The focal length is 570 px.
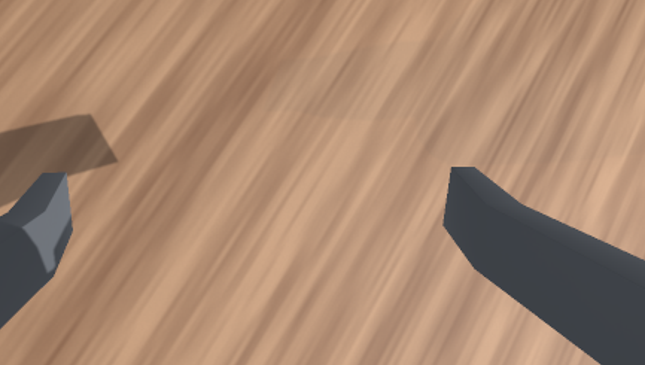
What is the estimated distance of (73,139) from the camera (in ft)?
0.592

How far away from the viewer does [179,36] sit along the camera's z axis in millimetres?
196

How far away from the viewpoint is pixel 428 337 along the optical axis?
22.3 cm

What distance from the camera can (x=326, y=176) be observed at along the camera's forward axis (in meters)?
0.213

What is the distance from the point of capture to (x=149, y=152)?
0.190 meters

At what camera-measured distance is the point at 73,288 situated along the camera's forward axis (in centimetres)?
17.8

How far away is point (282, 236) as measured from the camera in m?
0.205

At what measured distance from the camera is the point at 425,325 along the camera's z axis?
22.3 cm
